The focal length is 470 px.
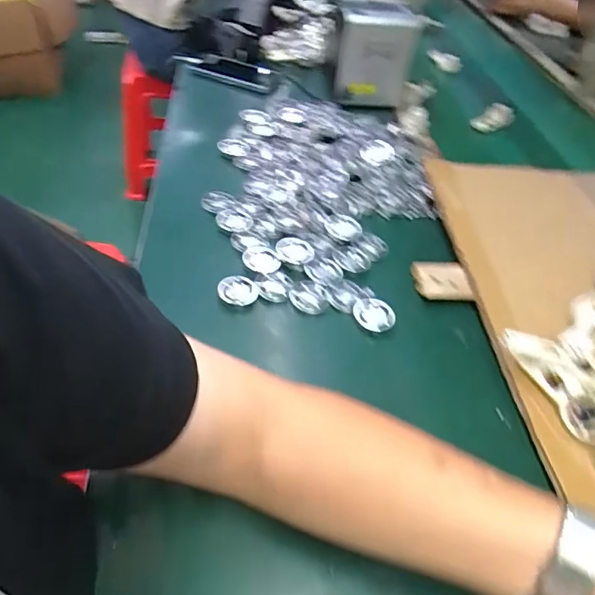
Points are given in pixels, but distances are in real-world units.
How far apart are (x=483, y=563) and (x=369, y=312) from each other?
269 millimetres

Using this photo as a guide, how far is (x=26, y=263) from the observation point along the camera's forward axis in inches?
7.74

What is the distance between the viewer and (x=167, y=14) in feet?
4.179

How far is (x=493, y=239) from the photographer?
647 mm

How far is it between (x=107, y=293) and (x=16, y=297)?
0.053 meters

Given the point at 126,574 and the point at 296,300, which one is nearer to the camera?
the point at 126,574

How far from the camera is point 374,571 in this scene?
0.331 meters

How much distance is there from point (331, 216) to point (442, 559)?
16.02 inches

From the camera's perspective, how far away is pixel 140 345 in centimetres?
24.6

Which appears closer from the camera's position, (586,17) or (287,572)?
(287,572)

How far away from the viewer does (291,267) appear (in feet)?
1.745

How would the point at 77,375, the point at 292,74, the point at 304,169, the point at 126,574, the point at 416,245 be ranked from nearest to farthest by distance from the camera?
1. the point at 77,375
2. the point at 126,574
3. the point at 416,245
4. the point at 304,169
5. the point at 292,74

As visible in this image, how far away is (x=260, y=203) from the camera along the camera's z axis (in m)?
0.604

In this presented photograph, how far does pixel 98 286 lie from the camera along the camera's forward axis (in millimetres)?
235

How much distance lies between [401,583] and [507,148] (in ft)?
3.181

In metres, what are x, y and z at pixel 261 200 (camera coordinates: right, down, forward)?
(-0.047, -0.127, 0.607)

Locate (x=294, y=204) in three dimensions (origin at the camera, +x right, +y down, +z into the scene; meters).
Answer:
(-0.005, -0.120, 0.605)

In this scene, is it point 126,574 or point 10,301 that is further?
point 126,574

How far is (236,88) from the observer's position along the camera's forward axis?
854 millimetres

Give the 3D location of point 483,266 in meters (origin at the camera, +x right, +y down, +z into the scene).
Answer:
(0.256, -0.043, 0.651)

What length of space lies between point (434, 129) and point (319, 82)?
289mm

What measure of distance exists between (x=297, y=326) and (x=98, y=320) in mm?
279

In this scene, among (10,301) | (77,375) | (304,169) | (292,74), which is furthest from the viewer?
(292,74)
